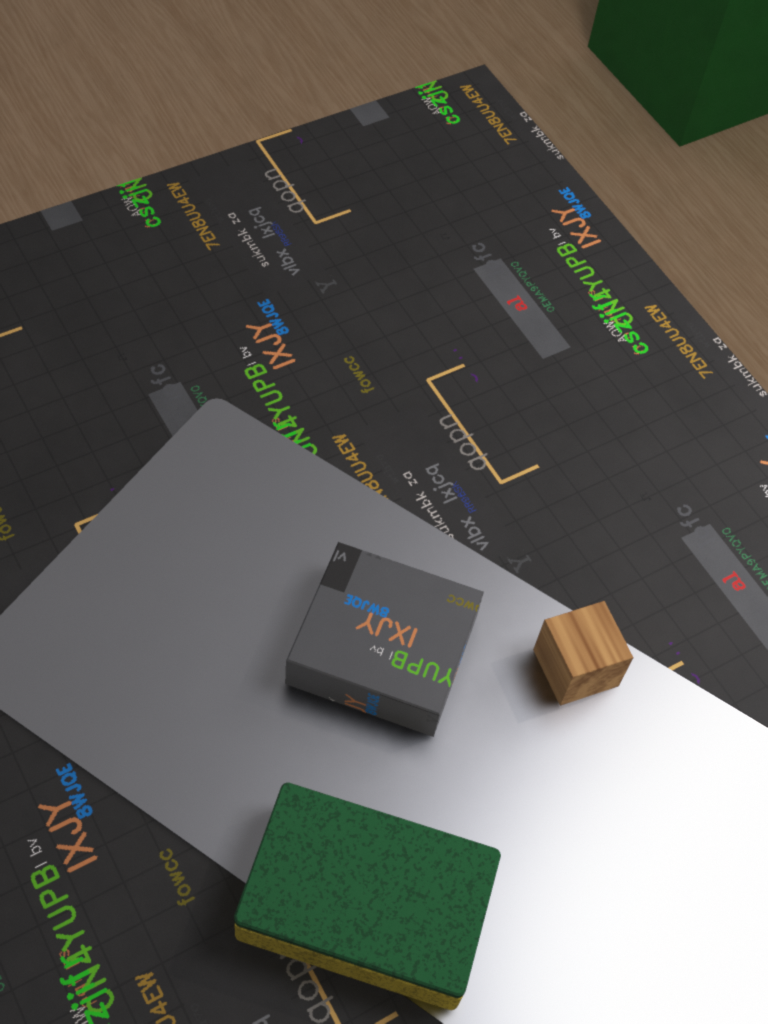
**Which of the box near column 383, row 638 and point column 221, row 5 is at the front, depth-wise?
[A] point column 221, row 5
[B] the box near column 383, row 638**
B

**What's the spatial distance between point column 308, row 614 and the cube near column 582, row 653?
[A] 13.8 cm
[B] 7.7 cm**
A

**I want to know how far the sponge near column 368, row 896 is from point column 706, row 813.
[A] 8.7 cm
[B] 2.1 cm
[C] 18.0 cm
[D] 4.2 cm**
C

